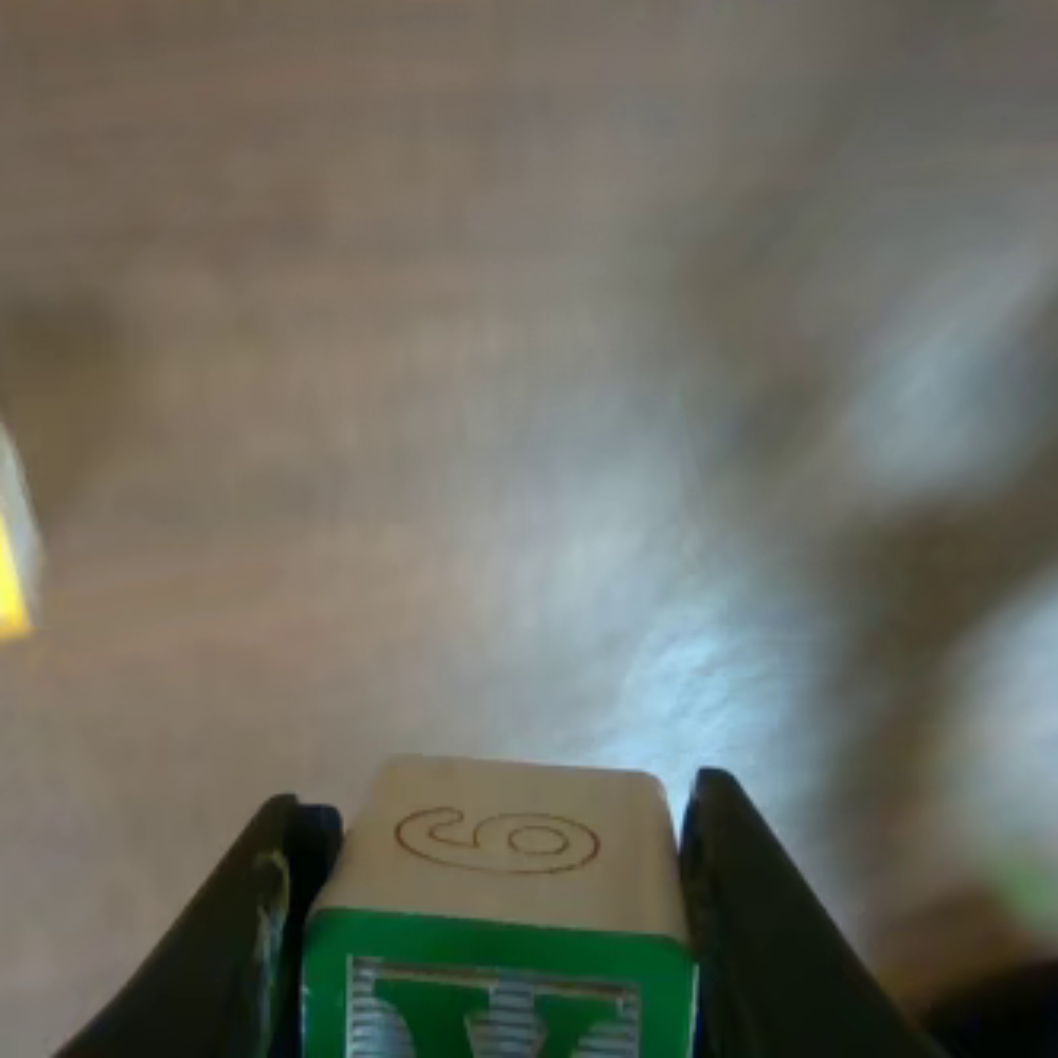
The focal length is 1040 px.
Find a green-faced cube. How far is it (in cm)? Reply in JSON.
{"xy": [497, 945], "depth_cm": 7.4}
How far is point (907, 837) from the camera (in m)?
0.346
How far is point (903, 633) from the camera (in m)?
0.305
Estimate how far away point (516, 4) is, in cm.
20.6
